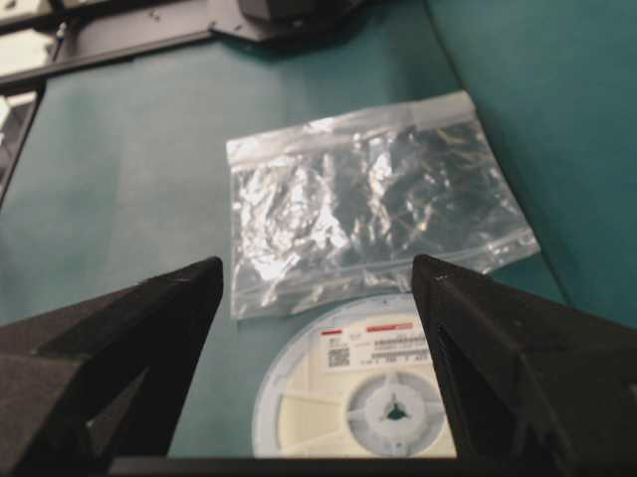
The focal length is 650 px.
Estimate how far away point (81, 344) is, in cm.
9.5
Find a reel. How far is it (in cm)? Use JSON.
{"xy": [368, 397], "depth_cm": 38.9}
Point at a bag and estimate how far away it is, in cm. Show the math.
Location: (368, 209)
Edges: (232, 234), (501, 174)
Apparent size = √((501 − 232)² + (234 − 174)²) = 276 px
Real size ≈ 21.4 cm
Distance = focal length × real size ÷ apparent size = 650 × 21.4 ÷ 276 = 50.4 cm
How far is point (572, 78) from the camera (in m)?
0.56
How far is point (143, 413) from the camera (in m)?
0.12
